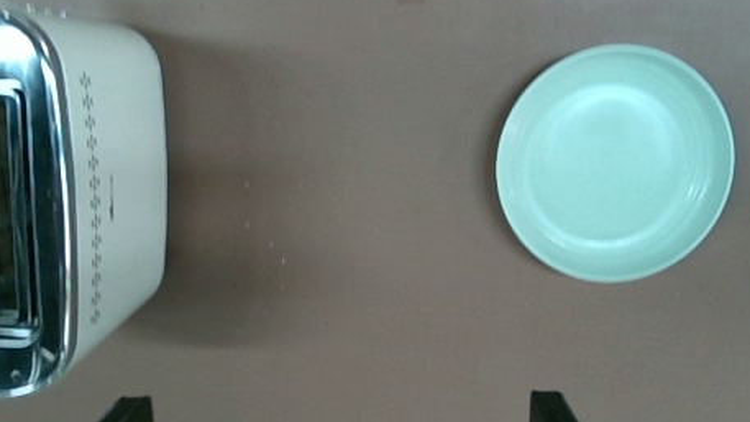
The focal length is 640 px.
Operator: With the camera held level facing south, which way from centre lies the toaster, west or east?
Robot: east
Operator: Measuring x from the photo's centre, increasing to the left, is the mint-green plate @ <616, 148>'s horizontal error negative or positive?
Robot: negative
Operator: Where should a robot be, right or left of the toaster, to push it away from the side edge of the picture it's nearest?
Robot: left
